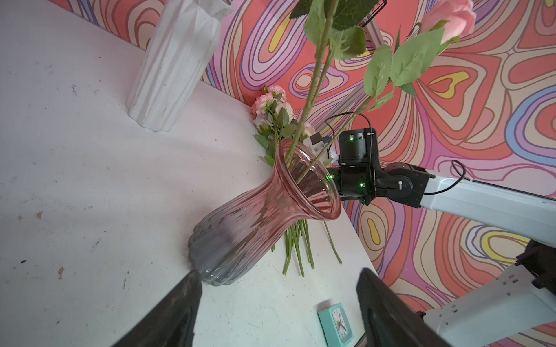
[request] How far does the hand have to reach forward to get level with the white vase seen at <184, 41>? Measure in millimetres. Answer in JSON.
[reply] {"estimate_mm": 260}
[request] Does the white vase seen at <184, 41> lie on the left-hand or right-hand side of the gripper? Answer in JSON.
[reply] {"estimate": "left"}
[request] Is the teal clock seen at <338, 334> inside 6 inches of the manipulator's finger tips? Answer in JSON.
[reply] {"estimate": false}
